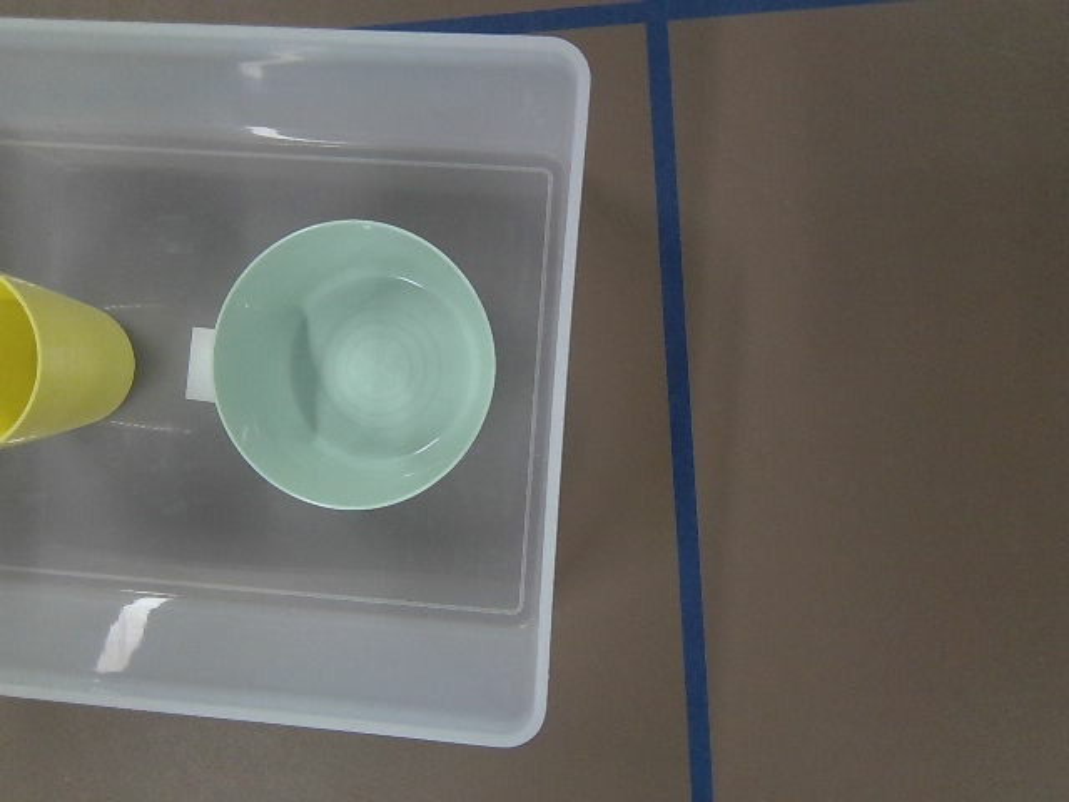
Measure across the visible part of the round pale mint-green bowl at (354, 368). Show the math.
Actual span: about 12.0 cm
Edges: (354, 221), (354, 508)
Span in pixels = 508 - 221 = 287 px
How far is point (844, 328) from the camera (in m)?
0.353
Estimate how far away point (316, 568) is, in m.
0.370
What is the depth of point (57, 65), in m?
0.304
